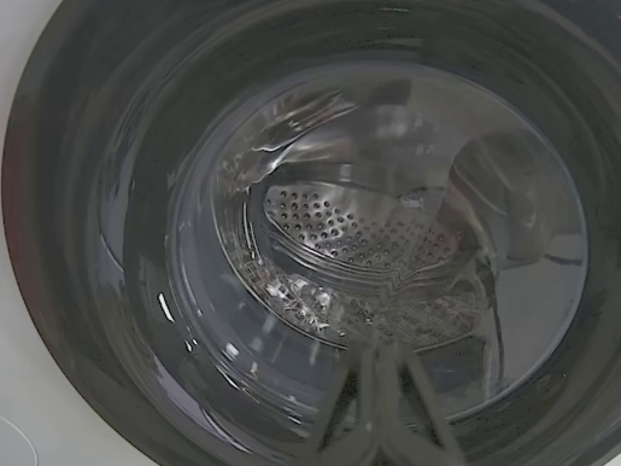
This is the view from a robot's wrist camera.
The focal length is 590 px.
I want to know how far the spot at pixel [357, 246] is from the camera.
(A) 24 centimetres (B) 42 centimetres
=> B
The spot at pixel [560, 326] — depth?
(A) 68 centimetres (B) 40 centimetres
=> B
At what distance from the camera does the spot at pixel [74, 354] appear?
(A) 68 centimetres (B) 41 centimetres
=> B
How far apart are the spot at pixel [357, 246] and the spot at pixel [105, 324] in real space, point to point?
(A) 18 centimetres (B) 6 centimetres (C) 10 centimetres
=> A
Where along the depth axis is the spot at pixel [138, 128], counting from the camera?
(A) 35 centimetres (B) 53 centimetres
=> A
